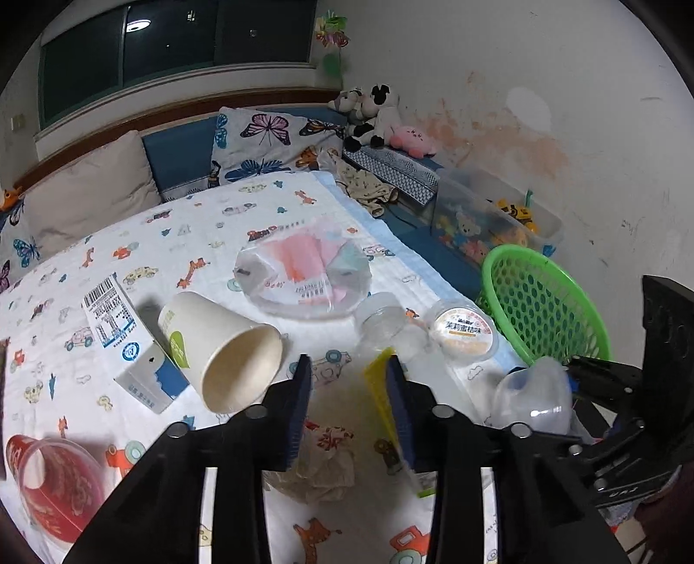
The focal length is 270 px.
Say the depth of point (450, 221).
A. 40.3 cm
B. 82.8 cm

B. 82.8 cm

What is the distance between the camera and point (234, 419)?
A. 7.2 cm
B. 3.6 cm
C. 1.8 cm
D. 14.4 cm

A. 7.2 cm

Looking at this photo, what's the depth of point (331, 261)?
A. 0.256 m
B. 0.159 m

A. 0.256 m

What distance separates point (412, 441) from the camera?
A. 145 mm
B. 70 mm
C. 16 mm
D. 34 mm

B. 70 mm

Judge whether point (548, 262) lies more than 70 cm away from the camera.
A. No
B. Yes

A. No

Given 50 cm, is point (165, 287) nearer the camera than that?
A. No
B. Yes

B. Yes

